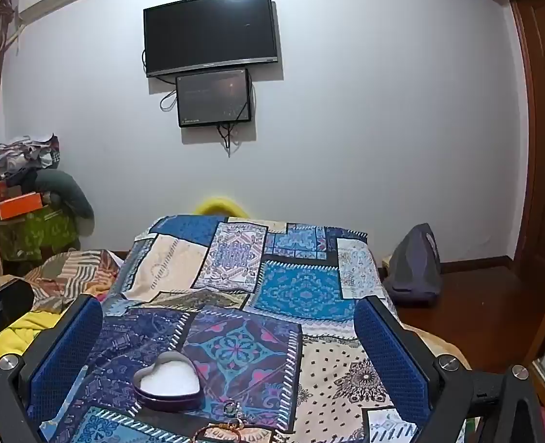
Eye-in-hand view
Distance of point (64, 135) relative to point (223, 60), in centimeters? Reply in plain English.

The distance of point (223, 60) from point (64, 135) is about 119.2 cm.

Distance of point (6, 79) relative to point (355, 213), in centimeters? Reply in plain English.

The distance of point (355, 213) from point (6, 79) is about 277.1 cm.

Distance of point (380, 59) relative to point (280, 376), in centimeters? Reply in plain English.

The distance of point (280, 376) from point (380, 59) is about 164.1 cm.

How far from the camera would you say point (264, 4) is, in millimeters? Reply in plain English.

Measured from the camera, point (264, 4) is 1295 mm away.

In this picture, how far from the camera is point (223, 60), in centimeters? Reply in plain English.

In camera coordinates, point (223, 60) has a depth of 139.9 cm.

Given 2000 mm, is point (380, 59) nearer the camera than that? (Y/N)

Y

